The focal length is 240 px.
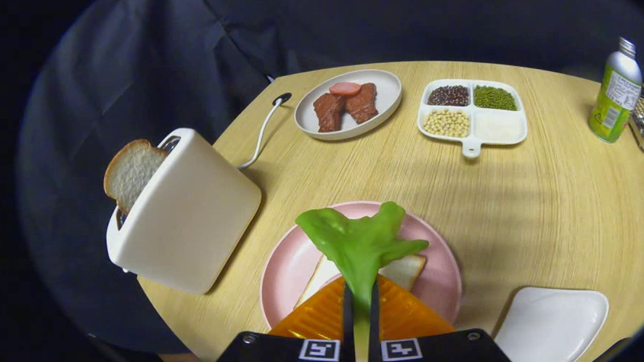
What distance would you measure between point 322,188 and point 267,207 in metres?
0.097

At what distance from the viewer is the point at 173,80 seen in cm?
77.4

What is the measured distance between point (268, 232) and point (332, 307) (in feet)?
0.804

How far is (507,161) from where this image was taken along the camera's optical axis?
0.745ft

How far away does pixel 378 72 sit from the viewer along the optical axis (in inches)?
17.00

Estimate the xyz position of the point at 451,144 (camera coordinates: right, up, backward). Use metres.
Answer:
(0.172, 0.057, -0.283)

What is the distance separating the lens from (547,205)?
171 millimetres

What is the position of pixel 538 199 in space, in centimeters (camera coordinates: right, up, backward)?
(23.4, -2.5, -18.1)

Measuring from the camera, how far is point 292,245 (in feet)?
0.883

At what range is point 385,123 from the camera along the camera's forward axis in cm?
36.6

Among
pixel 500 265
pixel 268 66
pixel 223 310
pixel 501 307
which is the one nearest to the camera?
pixel 501 307

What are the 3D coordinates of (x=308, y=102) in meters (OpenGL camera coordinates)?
(-0.034, 0.189, -0.480)

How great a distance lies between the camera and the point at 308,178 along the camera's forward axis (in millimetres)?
367

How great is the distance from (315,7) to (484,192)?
749 mm

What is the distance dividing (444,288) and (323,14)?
0.821 meters

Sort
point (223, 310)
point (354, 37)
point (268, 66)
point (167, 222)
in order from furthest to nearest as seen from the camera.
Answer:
point (268, 66) → point (354, 37) → point (223, 310) → point (167, 222)

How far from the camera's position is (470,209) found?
0.726 ft

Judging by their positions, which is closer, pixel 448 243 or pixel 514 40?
pixel 448 243

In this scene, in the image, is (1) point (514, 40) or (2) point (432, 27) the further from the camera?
(2) point (432, 27)

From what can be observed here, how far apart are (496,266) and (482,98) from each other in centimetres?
28.4

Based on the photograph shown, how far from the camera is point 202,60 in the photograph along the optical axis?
0.800 meters

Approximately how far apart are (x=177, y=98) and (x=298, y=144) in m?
0.776

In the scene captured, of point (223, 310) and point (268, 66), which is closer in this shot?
point (223, 310)
